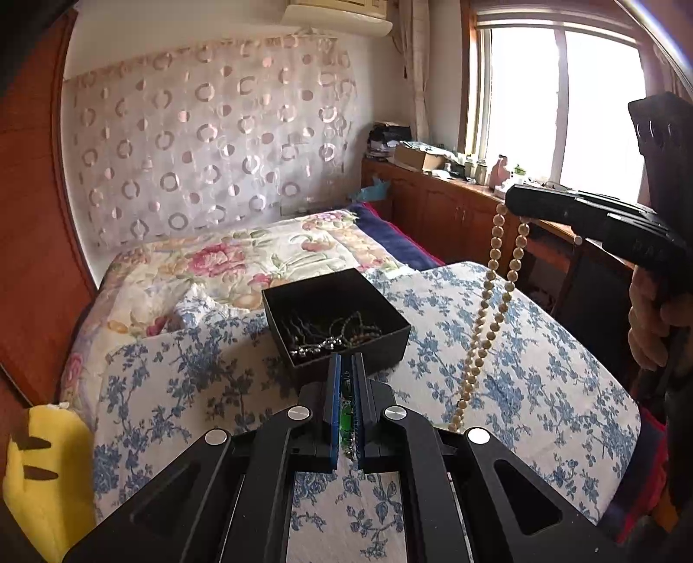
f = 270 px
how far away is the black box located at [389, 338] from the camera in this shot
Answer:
Somewhere near 10.2 inches.
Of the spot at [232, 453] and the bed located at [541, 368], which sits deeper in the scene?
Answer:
I'd go with the bed located at [541, 368].
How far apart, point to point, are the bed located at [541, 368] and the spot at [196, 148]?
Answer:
Close to 83.7 inches.
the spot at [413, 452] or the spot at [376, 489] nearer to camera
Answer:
The spot at [413, 452] is closer to the camera.
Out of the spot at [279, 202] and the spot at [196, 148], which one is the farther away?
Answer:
Looks like the spot at [279, 202].
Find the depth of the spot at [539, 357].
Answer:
11.7 inches from the camera.
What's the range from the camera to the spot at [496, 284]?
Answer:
Roughly 17.3 inches from the viewpoint.
